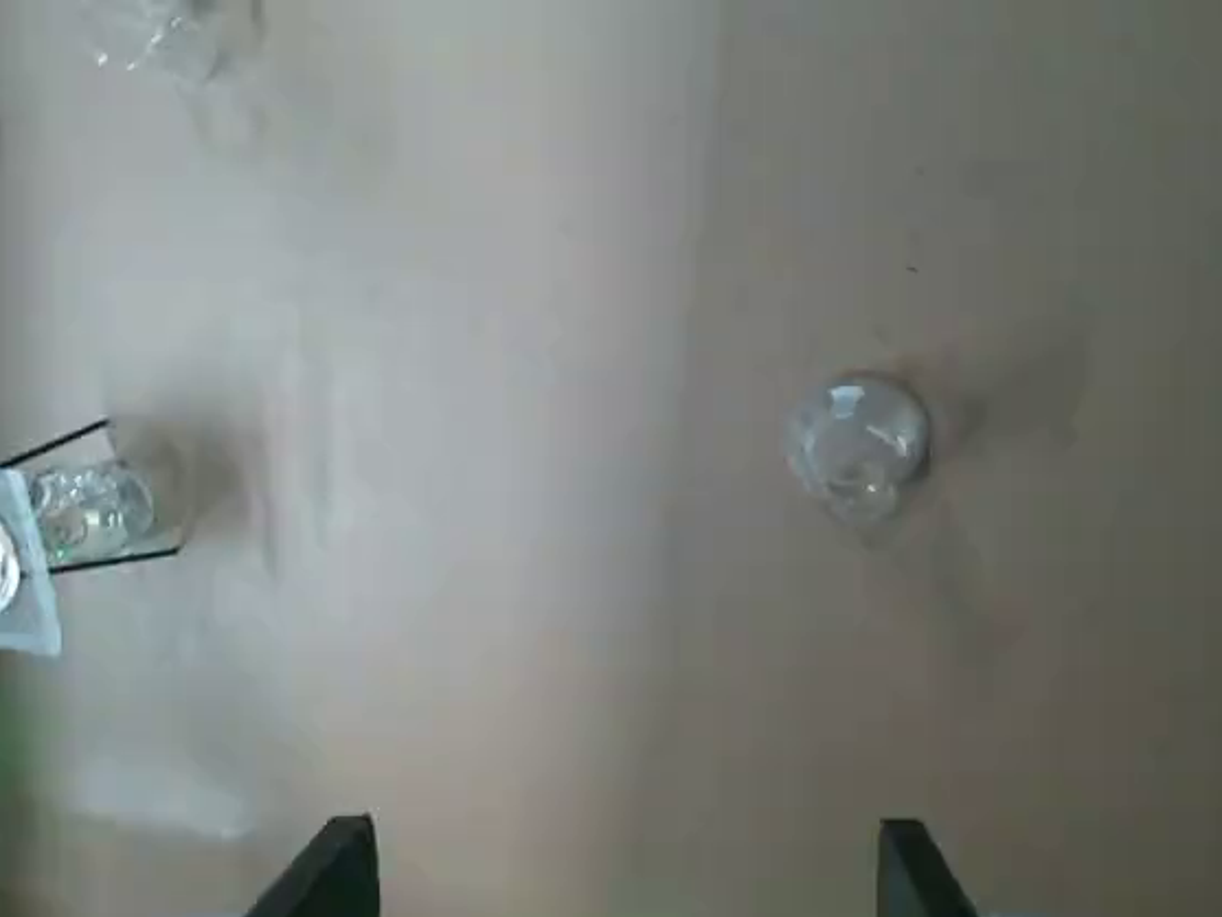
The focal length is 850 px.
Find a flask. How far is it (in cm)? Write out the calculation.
Location: (861, 442)
Edge pixels: (822, 503), (901, 382)
Span in pixels = sqrt((901 - 822)^2 + (503 - 382)^2) = 145 px
Physical span ≈ 9.5 cm
Distance = focal length * physical span / span in pixels = 850 * 9.5 / 145 = 55.7 cm
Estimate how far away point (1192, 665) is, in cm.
57.0
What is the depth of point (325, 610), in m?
0.670
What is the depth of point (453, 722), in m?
0.679
